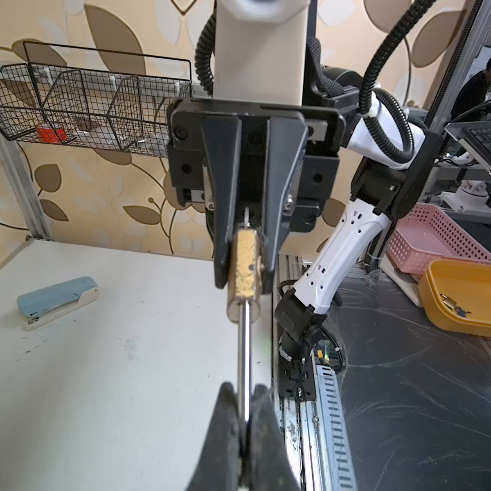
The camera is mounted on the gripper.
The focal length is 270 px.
Q: Horizontal position check: is the thin steel shackle right or left of the pale blue stapler in the image?
A: right
Q: Against the thin steel shackle, is the pale blue stapler nearer to or farther from the camera? Reply closer or farther.
A: farther
Q: Can you confirm whether the pale blue stapler is narrower than 4.3 in? True or false?
A: True.
